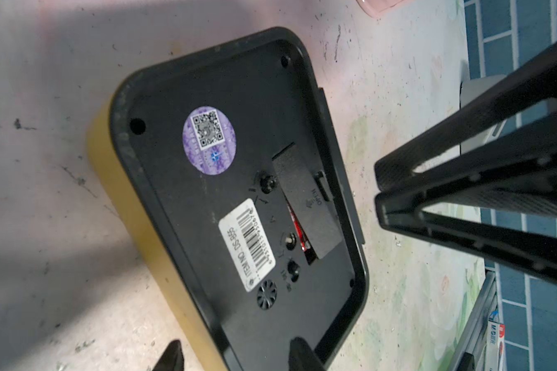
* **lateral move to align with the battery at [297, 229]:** Right 28 millimetres.
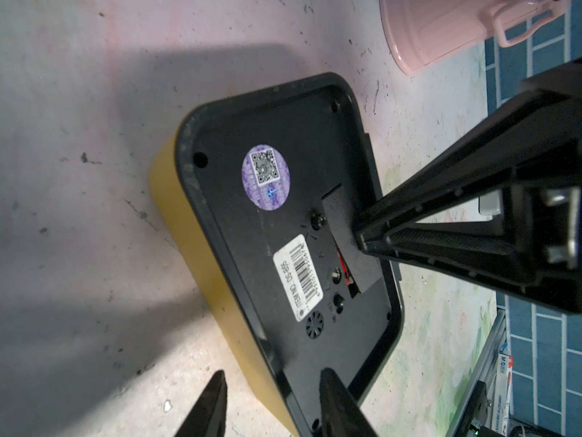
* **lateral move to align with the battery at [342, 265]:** Right 35 millimetres.
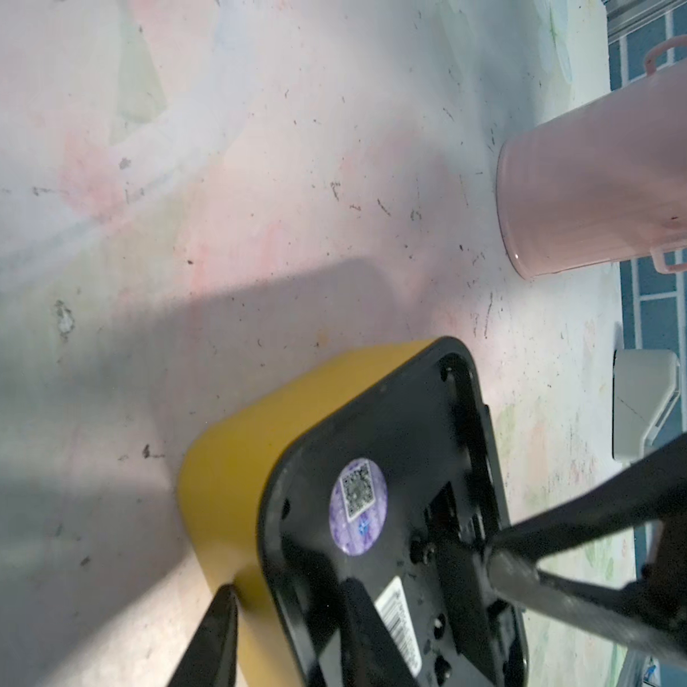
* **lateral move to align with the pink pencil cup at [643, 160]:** Right 176 millimetres.
